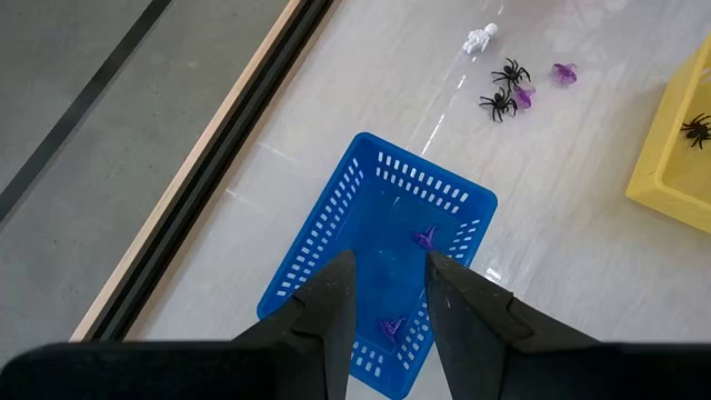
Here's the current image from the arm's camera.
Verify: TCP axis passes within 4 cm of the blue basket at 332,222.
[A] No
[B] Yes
[A]
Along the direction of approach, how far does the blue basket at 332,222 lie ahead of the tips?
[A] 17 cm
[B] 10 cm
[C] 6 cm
[A]
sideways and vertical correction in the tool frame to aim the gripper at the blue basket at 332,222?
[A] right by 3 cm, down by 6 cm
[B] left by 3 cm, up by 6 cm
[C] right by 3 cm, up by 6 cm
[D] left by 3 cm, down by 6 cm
[D]
